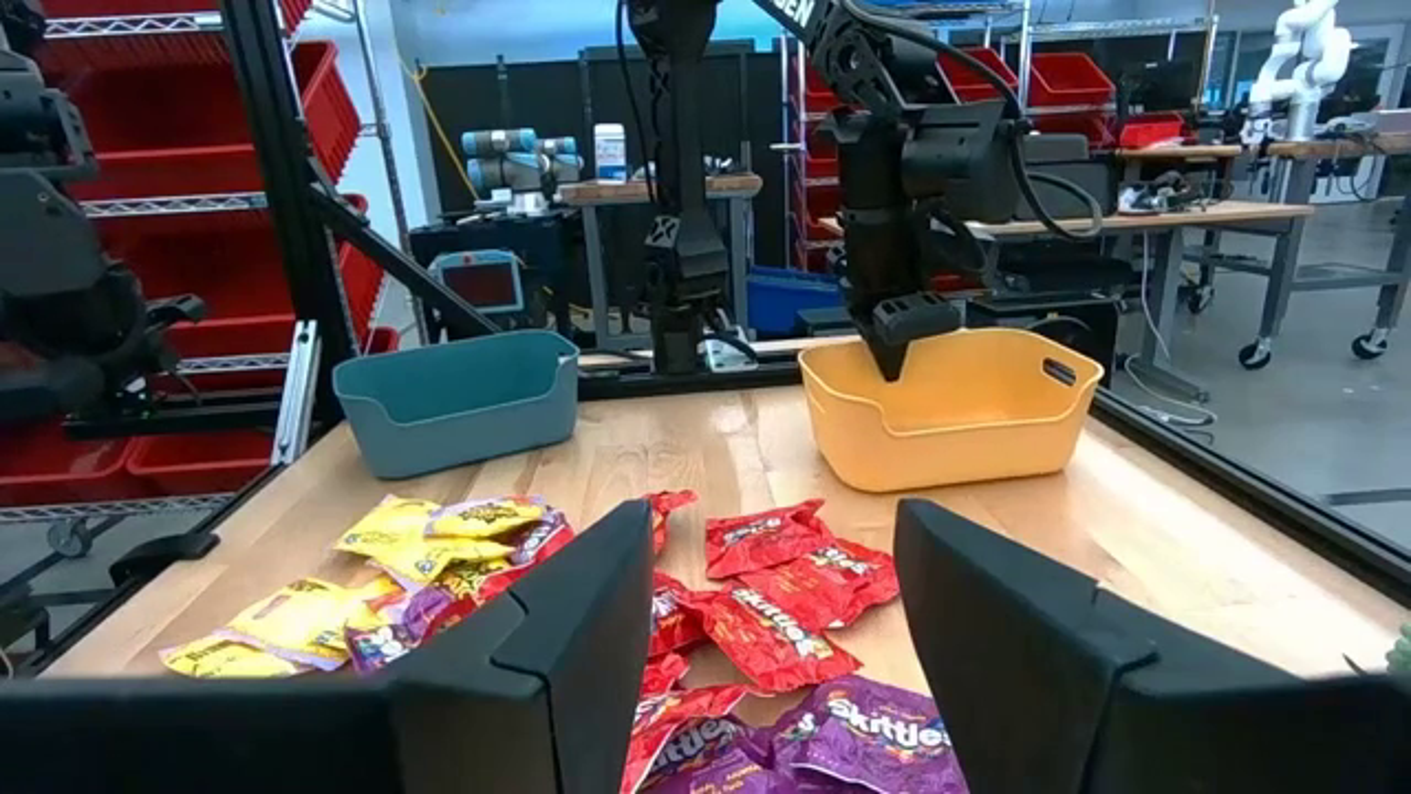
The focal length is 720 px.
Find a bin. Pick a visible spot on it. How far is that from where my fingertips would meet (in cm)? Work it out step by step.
Where the fingertips would meet: at (780, 522), depth ~ 10.9 cm
Bin: at (949, 409), depth ~ 61.2 cm
Ahead = object depth - fingertip depth = 61.2 - 10.9 = 50.3 cm
Right of the fingertips ~ 19.3 cm
Down from the fingertips ~ -1.1 cm
Distance = sqrt(ahead**2 + right**2 + down**2) = sqrt(50.3**2 + 19.3**2 + (-1.1)**2) = 53.9 cm
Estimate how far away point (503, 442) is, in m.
0.62
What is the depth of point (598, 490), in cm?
54.6
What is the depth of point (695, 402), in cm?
73.2
